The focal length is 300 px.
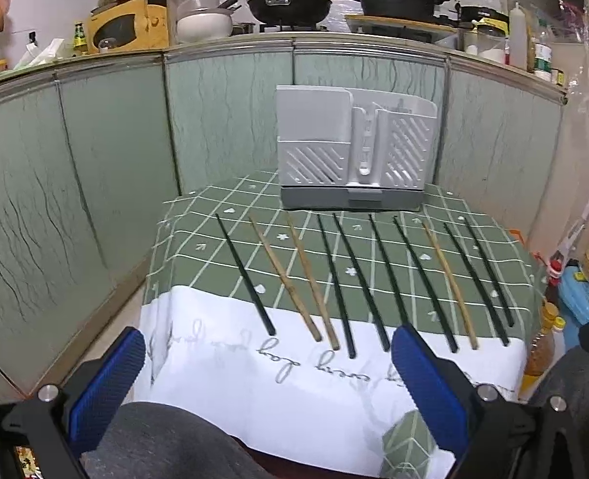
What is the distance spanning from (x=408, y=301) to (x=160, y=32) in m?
1.284

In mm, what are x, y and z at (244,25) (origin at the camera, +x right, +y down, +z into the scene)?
(-192, -922, 1035)

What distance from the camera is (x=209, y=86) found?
85.1 cm

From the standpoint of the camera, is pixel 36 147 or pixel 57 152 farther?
pixel 57 152

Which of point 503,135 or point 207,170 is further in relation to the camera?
point 207,170

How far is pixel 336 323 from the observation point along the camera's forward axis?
27.9 centimetres

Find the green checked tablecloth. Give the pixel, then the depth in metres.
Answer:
(188,265), 0.344 metres

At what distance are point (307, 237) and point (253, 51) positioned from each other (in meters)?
0.685

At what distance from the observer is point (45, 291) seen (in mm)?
525

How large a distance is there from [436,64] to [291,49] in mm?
422

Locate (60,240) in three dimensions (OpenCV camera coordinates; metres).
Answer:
(-0.572, -0.001, 0.571)

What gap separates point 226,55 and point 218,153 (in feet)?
1.118

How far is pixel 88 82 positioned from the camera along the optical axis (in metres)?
0.555

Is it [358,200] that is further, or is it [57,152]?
[57,152]

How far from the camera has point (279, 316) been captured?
28.4 cm

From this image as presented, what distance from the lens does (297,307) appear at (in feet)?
0.968

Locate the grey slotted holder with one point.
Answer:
(356,151)

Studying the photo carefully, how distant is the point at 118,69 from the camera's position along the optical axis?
0.643 metres

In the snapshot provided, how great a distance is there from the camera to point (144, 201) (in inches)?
35.41
